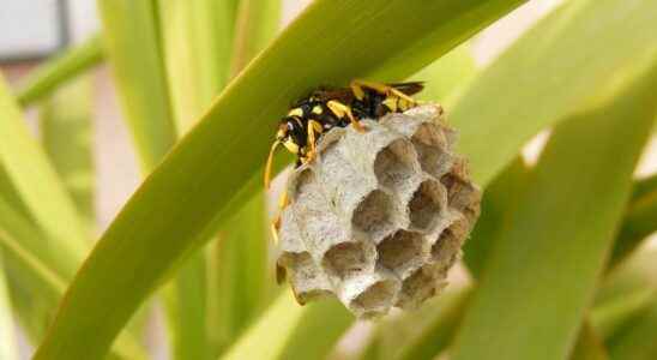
Prompt: Could you estimate how far the wasp at (x=332, y=117) is from the camera? In cm, please.
Response: about 13.9 cm

Prompt: The wasp at (x=332, y=117): how long? In cm, please.
Response: about 2.0 cm

